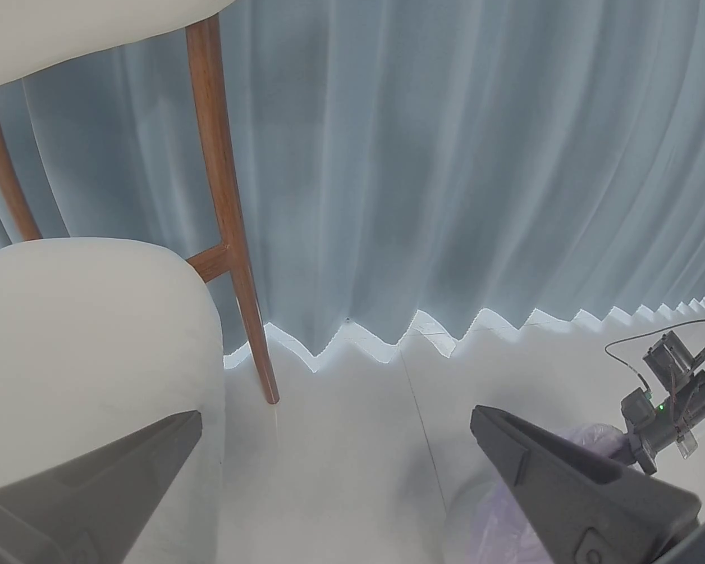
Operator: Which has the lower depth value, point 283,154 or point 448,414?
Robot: point 283,154
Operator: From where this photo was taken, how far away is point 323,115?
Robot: 0.336 metres
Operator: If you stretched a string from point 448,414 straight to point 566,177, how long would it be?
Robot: 0.593 metres
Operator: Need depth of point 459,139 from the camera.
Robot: 0.389 metres
